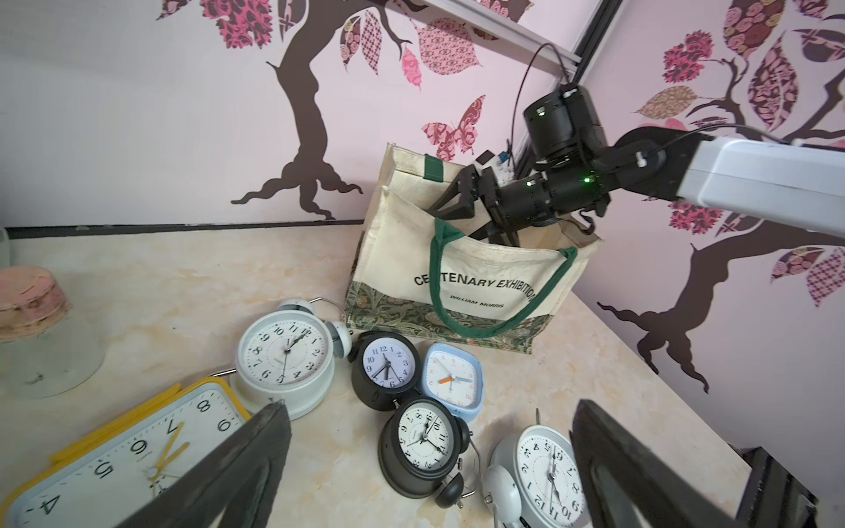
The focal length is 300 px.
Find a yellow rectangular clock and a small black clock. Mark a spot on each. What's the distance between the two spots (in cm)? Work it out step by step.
Yellow rectangular clock: at (115, 470), depth ~ 26.5 cm
Small black clock: at (383, 358), depth ~ 40.3 cm
Offset across the image ~ 22.6 cm
Depth offset = 40.3 - 26.5 = 13.8 cm
Total distance = sqrt(offset across the image**2 + depth offset**2) = sqrt(22.6**2 + 13.8**2) = 26.5 cm
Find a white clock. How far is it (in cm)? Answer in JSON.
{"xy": [288, 347], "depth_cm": 35.3}
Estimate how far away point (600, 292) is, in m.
0.773
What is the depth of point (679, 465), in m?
0.466
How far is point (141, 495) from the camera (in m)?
0.259
